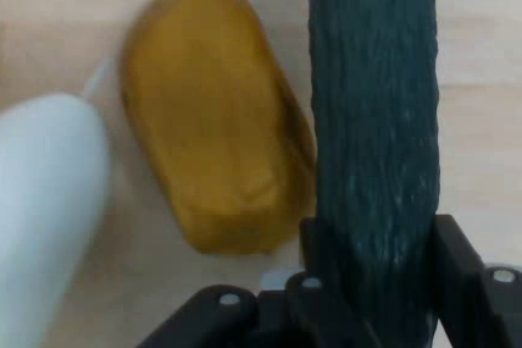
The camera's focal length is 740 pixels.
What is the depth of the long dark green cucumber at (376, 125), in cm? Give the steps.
True span ~ 3.1 cm
Edges: (315, 125), (437, 125)
Apparent span = 437 - 315 = 122 px
Depth = focal length * true span / apparent span = 740 * 3.1 / 122 = 18.8 cm
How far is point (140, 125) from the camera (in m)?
0.232
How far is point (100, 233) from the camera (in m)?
0.274
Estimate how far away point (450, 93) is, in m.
0.280
